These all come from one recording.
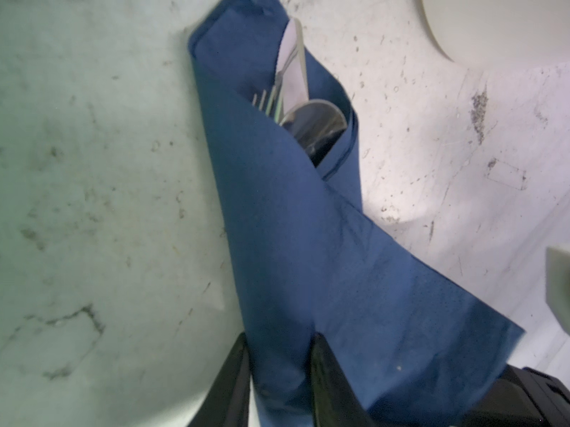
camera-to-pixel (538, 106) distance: 0.168 m
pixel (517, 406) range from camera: 0.104 m
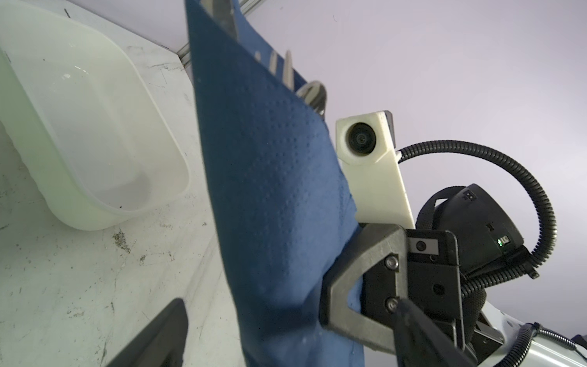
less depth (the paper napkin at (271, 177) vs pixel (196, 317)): the paper napkin at (271, 177)
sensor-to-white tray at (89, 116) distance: 0.359 m
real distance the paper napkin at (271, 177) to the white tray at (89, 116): 0.409 m
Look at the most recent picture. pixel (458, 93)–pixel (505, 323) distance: 0.463 m
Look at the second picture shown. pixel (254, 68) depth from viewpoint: 0.060 m
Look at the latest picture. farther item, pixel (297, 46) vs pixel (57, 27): pixel (297, 46)
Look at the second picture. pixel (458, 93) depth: 0.570 m
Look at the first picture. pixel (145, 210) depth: 0.077 m
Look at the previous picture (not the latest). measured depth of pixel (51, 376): 0.073 m
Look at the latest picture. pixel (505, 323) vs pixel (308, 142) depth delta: 0.201 m
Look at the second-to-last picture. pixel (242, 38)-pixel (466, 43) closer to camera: pixel (242, 38)
